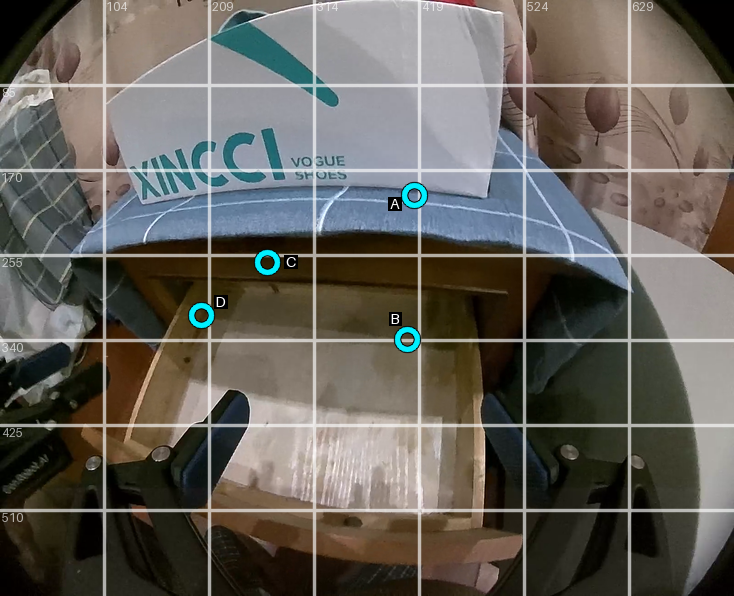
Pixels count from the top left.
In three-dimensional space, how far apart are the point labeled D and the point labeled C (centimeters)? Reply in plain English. Approximately 22.1 centimetres.
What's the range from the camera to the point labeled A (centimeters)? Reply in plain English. 14.5 centimetres, roughly.
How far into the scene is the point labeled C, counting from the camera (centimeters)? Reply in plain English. About 21.6 centimetres.
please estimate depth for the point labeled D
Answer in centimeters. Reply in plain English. The camera is 36.1 centimetres from the point labeled D.
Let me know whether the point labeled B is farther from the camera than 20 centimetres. Yes.
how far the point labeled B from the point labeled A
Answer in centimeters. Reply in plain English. Roughly 23.4 centimetres.
